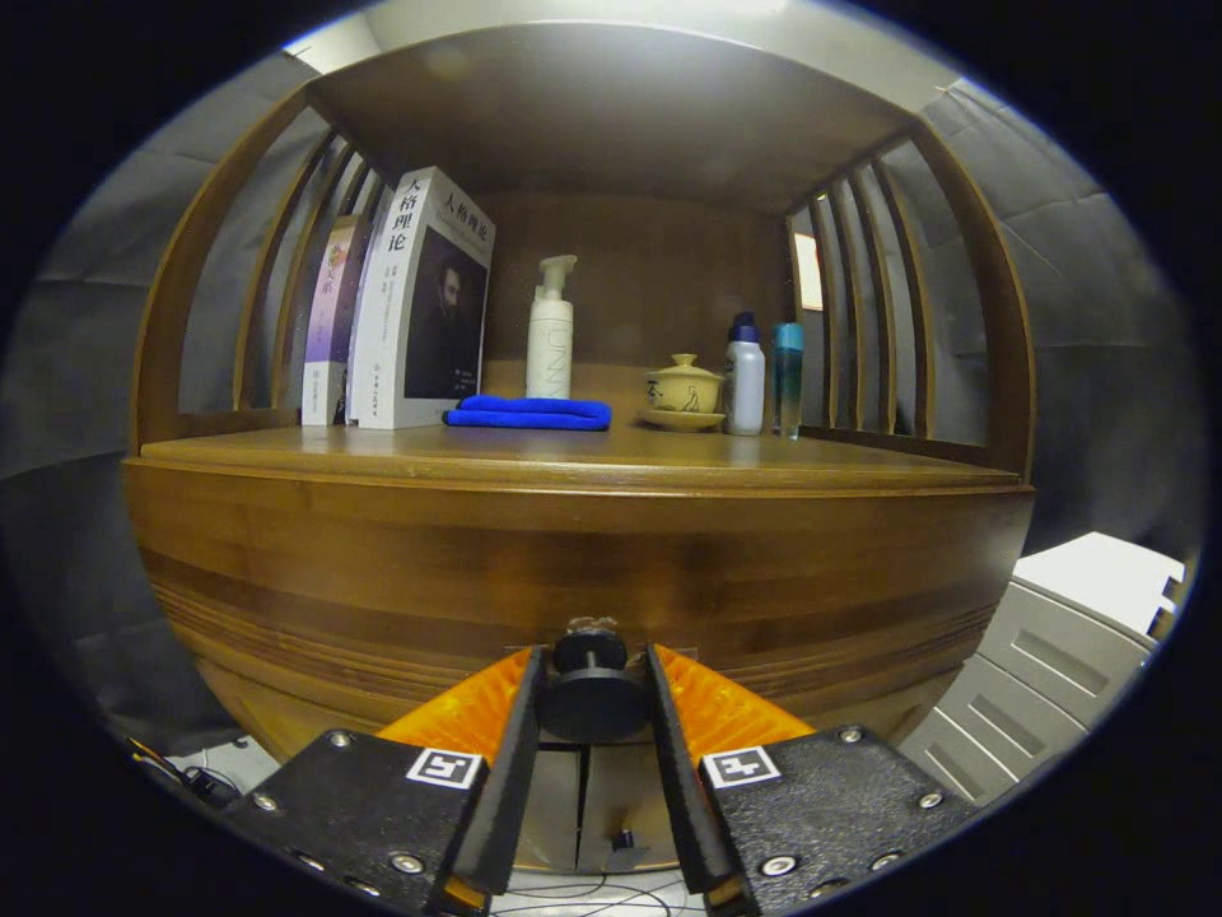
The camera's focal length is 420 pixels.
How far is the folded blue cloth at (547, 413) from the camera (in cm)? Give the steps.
Real size ≈ 13.7 cm
Endpoints: (450, 410), (611, 416)
Apparent size = √((611 - 450)² + (416 - 410)²) = 161 px
Distance from the camera = focal length · real size / apparent size = 420 · 13.7 / 161 = 35.7 cm
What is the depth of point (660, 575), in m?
0.148
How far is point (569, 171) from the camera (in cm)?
37.5
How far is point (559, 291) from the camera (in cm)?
37.6
